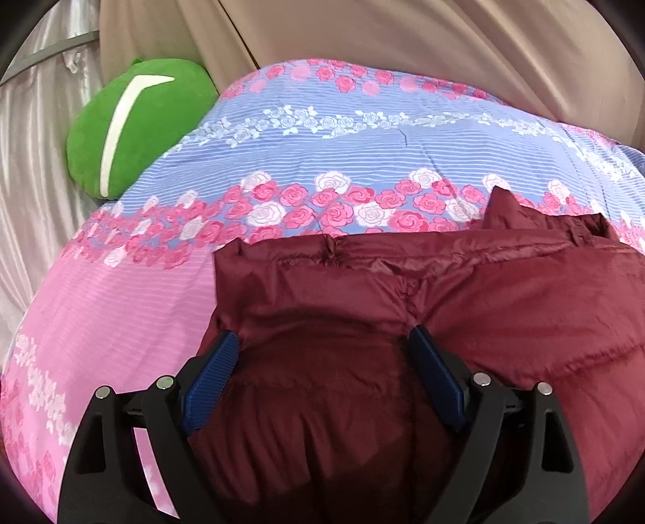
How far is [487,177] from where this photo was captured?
0.780 feet

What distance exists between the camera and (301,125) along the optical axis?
33.5cm

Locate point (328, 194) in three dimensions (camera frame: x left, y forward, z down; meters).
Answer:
(-0.007, 0.251, -0.071)

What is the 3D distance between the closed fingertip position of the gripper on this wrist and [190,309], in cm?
11.2

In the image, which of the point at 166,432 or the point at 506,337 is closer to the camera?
the point at 166,432

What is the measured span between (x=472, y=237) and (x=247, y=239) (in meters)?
0.18

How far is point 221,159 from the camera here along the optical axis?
328 millimetres

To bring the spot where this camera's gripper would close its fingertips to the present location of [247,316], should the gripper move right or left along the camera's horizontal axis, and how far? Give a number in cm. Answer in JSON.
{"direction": "left", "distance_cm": 3.8}

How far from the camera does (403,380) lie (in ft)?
0.32

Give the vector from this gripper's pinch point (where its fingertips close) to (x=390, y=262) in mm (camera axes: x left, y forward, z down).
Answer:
(-37, 0, -36)

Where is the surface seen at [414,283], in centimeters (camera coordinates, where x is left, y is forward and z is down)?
(-5.0, 12.8, 1.1)

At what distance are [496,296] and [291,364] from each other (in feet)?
0.36

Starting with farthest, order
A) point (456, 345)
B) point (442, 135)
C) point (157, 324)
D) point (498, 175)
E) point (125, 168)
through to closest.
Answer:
point (125, 168) > point (442, 135) > point (498, 175) > point (157, 324) > point (456, 345)

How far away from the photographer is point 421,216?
0.712 feet

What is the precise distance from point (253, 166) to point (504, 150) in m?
0.34

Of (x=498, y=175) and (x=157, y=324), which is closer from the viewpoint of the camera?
(x=157, y=324)

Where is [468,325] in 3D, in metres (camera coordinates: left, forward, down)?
(-0.073, 0.106, 0.031)

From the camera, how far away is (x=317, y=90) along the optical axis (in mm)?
344

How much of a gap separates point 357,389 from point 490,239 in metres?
0.12

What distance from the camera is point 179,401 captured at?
0.06 meters

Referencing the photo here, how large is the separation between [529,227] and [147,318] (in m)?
0.32

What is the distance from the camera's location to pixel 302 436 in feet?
0.29

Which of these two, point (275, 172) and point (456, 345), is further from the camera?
point (275, 172)

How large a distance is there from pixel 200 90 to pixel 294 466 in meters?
0.59

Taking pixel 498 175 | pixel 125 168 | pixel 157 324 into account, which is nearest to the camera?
pixel 157 324

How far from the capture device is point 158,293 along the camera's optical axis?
0.629ft

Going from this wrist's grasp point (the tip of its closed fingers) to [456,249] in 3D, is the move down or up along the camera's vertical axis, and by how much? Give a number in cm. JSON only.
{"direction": "up", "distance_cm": 4.3}
